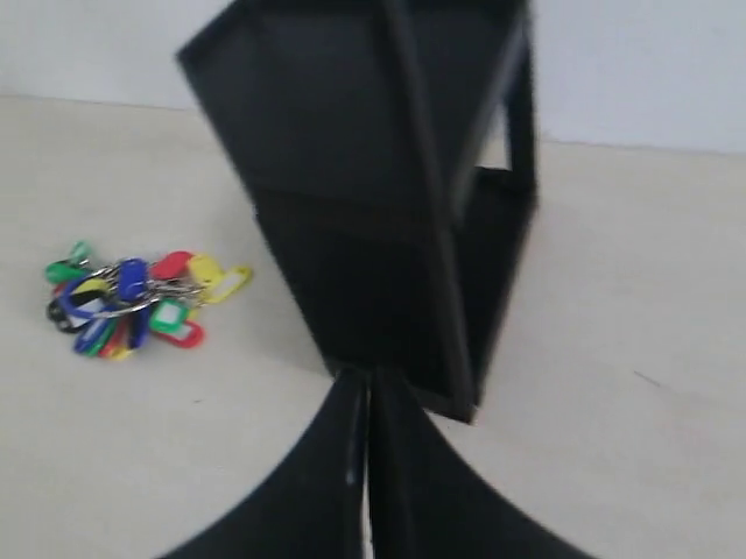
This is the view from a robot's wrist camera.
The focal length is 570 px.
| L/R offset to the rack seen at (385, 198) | right 0.3 inches |
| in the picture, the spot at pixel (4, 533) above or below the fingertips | below |
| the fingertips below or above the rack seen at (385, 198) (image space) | below |
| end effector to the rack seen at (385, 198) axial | 6.1 inches |
